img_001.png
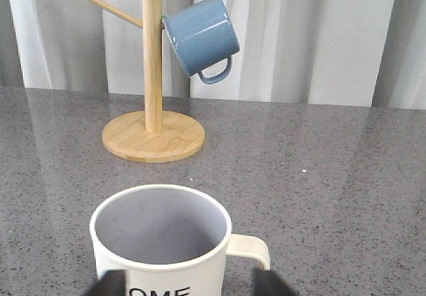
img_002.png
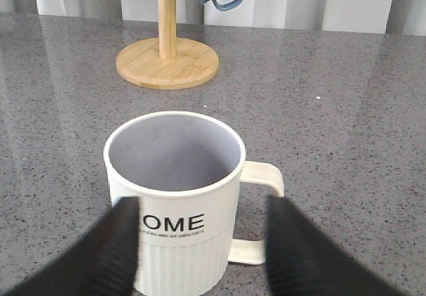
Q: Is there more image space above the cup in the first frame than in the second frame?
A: yes
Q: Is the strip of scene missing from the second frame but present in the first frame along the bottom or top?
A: top
